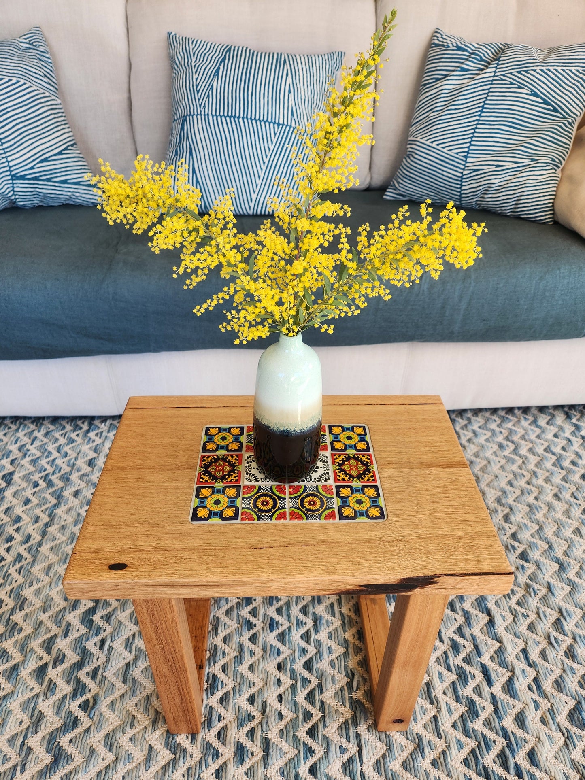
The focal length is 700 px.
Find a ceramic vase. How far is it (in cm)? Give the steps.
Location: (288, 409)
Edges: (285, 481), (289, 336)
Apparent size = √((289 − 285)² + (481 − 336)²) = 145 px
Real size ≈ 21.5 cm
Distance from the camera = focal length × real size ÷ apparent size = 700 × 21.5 ÷ 145 = 103.8 cm
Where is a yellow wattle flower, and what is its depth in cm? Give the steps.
Location: (297, 229)
Edges: (110, 223), (481, 226)
Apparent size = √((481 − 110)² + (226 − 223)²) = 371 px
Real size ≈ 49.3 cm
Distance from the camera = focal length × real size ÷ apparent size = 700 × 49.3 ÷ 371 = 93.0 cm
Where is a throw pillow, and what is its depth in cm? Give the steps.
Location: (242, 115)
Edges: (201, 209), (270, 53)
Apparent size = √((270 − 201)² + (209 − 53)²) = 171 px
Real size ≈ 44.2 cm
Distance from the camera = focal length × real size ÷ apparent size = 700 × 44.2 ÷ 171 = 180.9 cm
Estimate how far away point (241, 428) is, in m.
1.213
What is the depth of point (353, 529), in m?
1.033
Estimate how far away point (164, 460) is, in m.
1.147
